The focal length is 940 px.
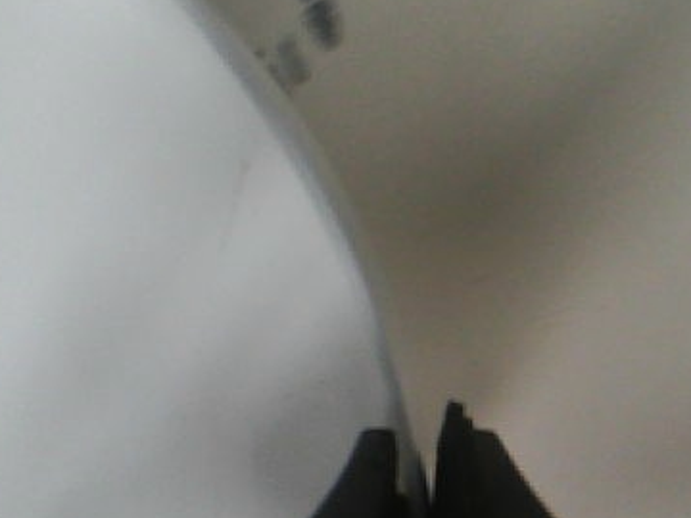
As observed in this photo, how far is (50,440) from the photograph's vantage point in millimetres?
157

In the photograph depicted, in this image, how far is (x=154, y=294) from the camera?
0.15 m

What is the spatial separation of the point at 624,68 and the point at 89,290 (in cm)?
14.8

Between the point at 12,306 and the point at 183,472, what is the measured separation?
0.125ft

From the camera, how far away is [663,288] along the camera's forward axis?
22.9 cm

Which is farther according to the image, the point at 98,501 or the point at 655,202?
the point at 655,202

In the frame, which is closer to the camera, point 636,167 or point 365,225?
point 636,167

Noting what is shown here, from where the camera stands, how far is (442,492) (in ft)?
0.36

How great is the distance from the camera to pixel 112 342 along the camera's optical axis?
0.15m

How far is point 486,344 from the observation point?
0.24m

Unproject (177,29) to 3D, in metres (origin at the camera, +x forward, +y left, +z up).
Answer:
(0.138, 0.024, 0.032)

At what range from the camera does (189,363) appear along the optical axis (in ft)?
0.48

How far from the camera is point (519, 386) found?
0.24 metres

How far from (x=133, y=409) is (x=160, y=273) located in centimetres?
2.3

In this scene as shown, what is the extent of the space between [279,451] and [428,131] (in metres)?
0.13

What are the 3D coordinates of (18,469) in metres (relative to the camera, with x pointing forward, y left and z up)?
(0.160, 0.053, -0.035)

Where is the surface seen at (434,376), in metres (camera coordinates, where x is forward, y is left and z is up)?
(0.244, -0.023, -0.031)

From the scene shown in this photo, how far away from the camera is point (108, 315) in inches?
5.92

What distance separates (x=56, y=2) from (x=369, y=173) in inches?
4.79

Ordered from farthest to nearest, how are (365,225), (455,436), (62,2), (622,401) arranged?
(365,225)
(622,401)
(62,2)
(455,436)

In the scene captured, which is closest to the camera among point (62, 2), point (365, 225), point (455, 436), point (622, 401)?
point (455, 436)

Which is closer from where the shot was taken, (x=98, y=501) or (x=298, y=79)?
(x=98, y=501)

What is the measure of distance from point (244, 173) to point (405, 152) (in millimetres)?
116
